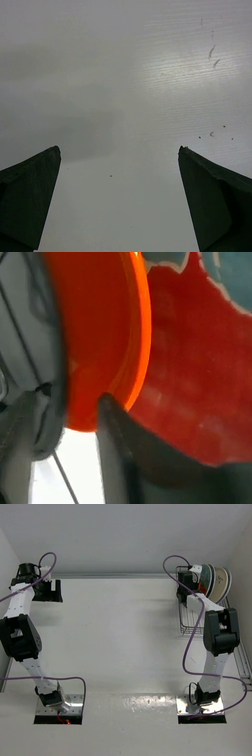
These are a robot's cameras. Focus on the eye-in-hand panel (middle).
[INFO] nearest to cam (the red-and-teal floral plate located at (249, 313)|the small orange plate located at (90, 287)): The red-and-teal floral plate
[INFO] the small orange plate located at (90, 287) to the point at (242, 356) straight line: 2.6 inches
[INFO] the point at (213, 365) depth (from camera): 6.4 inches
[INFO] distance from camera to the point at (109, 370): 6.6 inches
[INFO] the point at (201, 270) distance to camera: 6.0 inches
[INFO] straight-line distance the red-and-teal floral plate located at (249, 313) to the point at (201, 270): 1.0 inches
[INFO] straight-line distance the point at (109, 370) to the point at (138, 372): 0.8 inches
